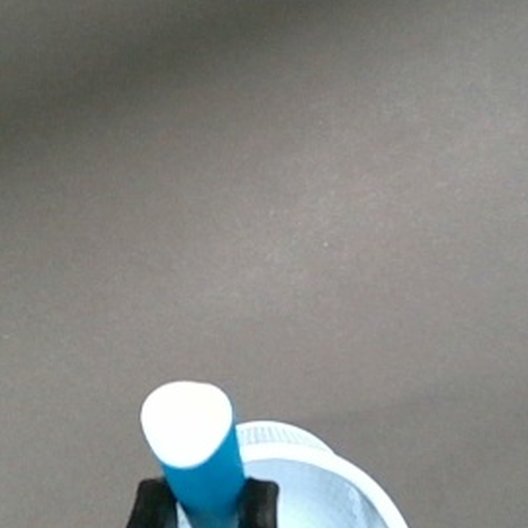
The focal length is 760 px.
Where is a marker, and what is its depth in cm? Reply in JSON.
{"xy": [186, 415], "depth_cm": 13.3}
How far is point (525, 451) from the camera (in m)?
0.325
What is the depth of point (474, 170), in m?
0.340
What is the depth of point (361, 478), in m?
0.227
